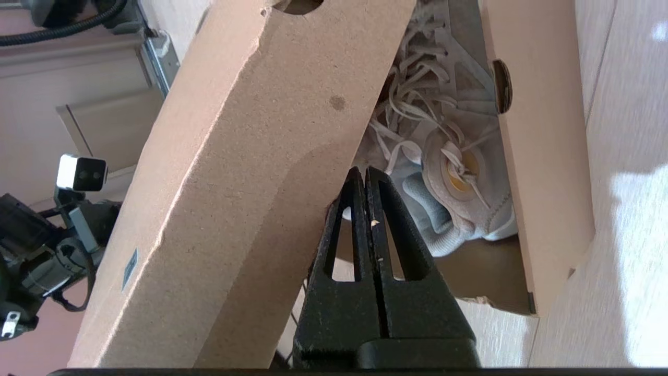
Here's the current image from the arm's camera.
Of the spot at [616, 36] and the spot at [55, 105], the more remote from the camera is the spot at [55, 105].
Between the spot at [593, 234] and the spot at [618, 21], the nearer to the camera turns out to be the spot at [618, 21].
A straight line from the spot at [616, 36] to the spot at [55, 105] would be 123.5 cm long.
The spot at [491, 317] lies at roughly 41.0 cm from the camera.
